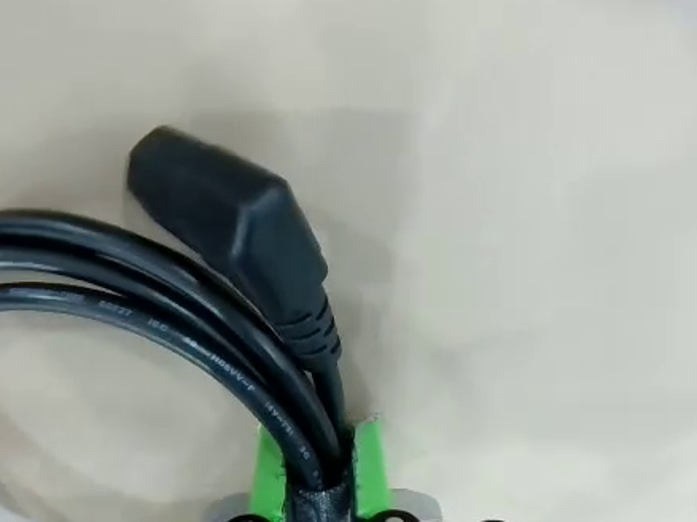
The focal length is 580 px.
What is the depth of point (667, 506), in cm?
18.9
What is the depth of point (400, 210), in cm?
13.2
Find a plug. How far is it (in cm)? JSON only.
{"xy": [234, 212], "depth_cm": 9.6}
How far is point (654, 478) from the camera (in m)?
0.18
